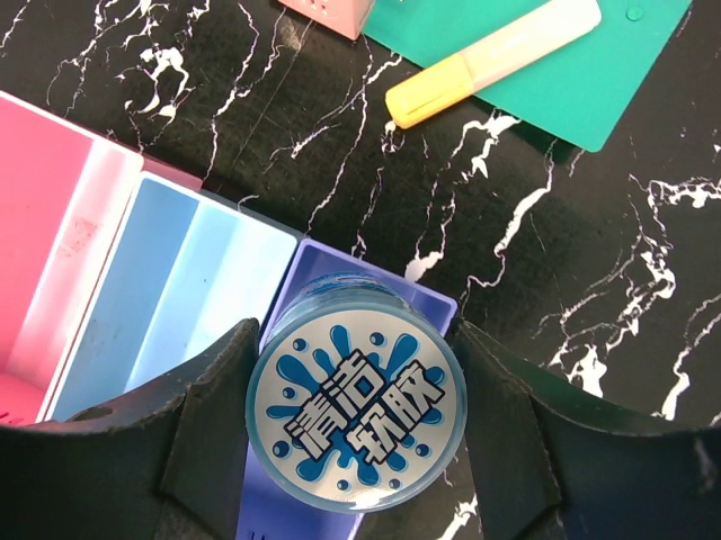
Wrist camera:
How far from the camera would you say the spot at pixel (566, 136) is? Approx. 0.242 m.
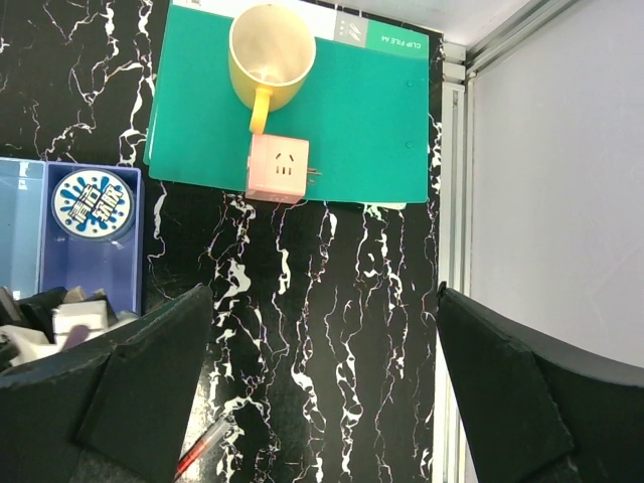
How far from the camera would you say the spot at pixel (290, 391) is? Approx. 0.456 m.
